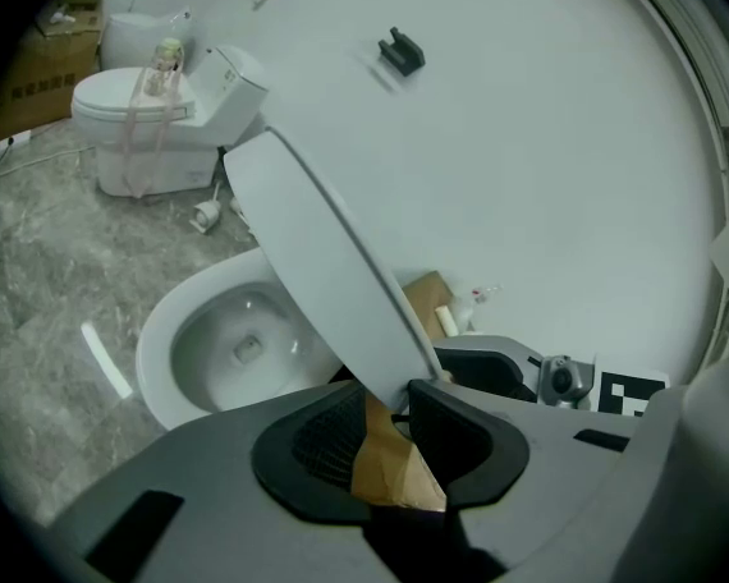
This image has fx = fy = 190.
1. I'd like the distance from the camera to the surface at 360,145.
(A) 141.9 cm
(B) 296.3 cm
(C) 67.9 cm
C
2. What's the distance to the surface at 487,345 from the camera position?
(A) 22.0 cm
(B) 14.5 cm
B
3. Please compute the straight-line distance between the surface at 472,187 and the surface at 487,345.
(A) 70.2 cm
(B) 109.3 cm
A
4. Quick check: how far is the surface at 360,145 from the surface at 422,235?
(A) 12.9 cm
(B) 88.0 cm
(C) 46.4 cm
(D) 24.4 cm
C
